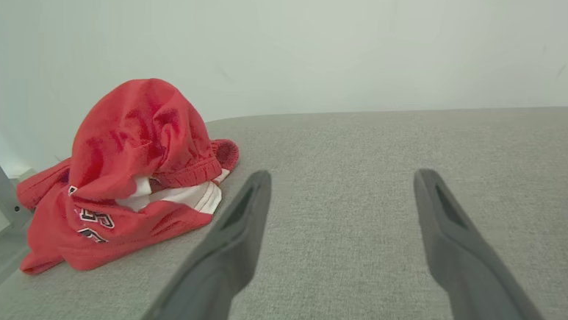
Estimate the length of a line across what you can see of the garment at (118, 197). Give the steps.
Actual size ≈ 17.9 cm
Endpoints: (52, 267), (198, 114)
Size in pixels = √((198 - 52)² + (267 - 114)²) = 211 px
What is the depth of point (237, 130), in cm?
48.4
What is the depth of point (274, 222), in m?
0.29
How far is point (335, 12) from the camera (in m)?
0.59
